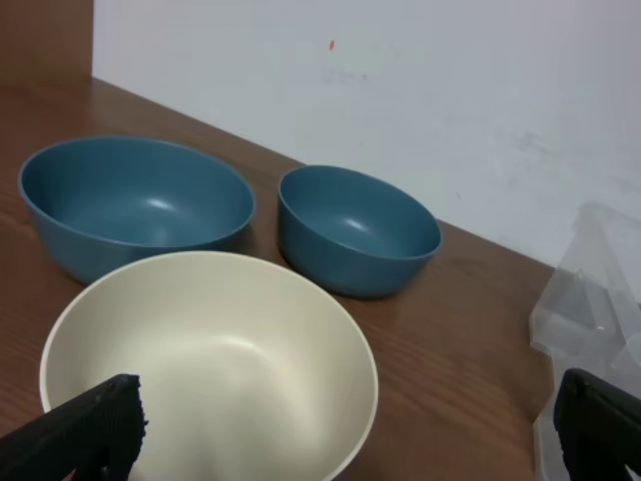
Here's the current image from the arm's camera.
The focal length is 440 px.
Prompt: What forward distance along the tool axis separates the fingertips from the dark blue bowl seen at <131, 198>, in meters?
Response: 0.306

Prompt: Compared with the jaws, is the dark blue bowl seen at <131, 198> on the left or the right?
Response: left

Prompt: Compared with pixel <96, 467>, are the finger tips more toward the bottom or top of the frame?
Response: top

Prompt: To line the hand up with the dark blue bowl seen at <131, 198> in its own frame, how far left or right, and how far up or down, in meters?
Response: left: 0.195, down: 0.068

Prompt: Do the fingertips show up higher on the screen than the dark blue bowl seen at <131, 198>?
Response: no

